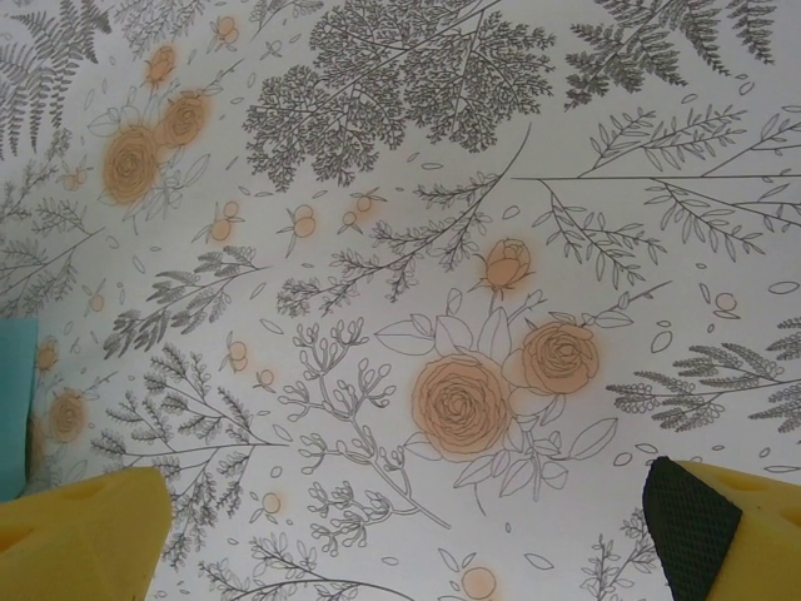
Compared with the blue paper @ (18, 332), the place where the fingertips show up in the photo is lower.
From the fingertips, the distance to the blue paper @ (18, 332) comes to 11.5 in.
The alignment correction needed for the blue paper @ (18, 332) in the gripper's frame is 8.8 in left and 2.5 in down.
